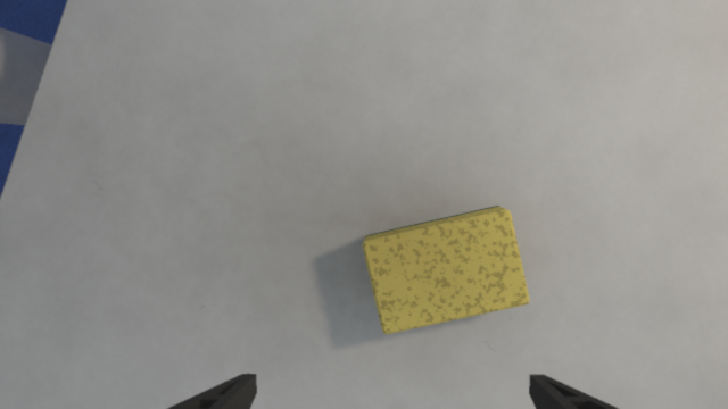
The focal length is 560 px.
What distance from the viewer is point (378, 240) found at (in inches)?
15.60

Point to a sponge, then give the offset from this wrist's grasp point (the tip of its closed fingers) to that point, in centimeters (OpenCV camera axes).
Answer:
(445, 269), offset (5.1, 0.2, 25.8)

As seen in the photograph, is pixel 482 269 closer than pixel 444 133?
Yes

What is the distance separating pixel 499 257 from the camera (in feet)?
1.286

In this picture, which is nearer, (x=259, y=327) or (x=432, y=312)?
(x=432, y=312)

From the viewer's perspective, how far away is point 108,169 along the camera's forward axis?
43.8 centimetres

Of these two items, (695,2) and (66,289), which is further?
(66,289)

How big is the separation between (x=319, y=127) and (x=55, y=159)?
211 millimetres

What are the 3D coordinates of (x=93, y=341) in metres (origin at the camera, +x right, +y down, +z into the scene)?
(-0.218, 0.111, 0.450)

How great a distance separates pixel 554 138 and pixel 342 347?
229 mm

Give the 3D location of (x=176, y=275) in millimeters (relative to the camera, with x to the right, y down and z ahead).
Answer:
(-149, 56, 442)

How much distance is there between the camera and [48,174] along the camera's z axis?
44.1cm

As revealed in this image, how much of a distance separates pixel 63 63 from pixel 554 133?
15.02 inches

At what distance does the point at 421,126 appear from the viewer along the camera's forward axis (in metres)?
0.423

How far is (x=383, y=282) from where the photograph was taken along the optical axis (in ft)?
1.305

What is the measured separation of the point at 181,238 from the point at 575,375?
1.069 ft

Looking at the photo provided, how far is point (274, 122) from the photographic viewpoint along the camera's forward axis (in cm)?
42.8

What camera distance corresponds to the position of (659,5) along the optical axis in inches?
16.02
